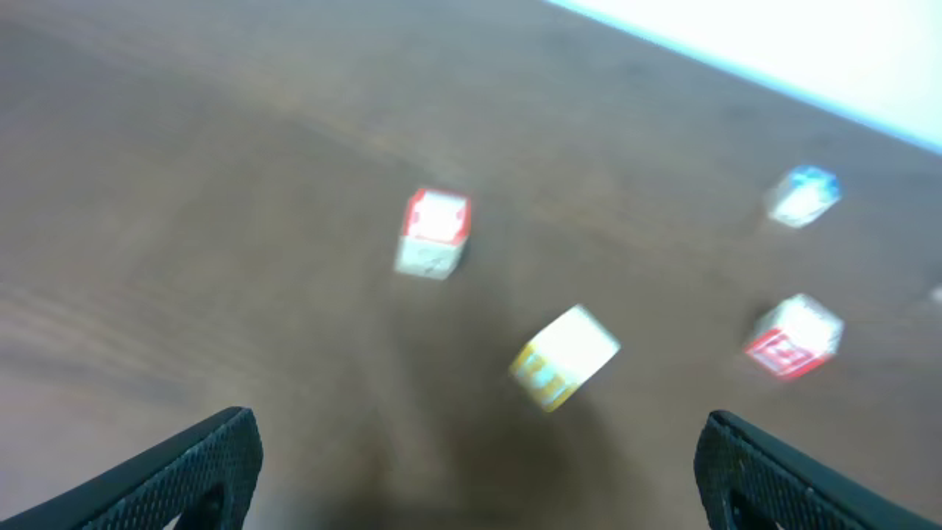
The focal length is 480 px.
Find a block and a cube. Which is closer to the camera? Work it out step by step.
Block: pixel (574, 346), depth: about 22.0 cm
Cube: pixel (797, 337), depth: about 26.2 cm
Depths: 22.0 < 26.2
Closer: block
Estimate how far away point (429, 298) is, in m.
0.252
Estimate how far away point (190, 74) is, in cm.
31.0
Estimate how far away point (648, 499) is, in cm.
21.6
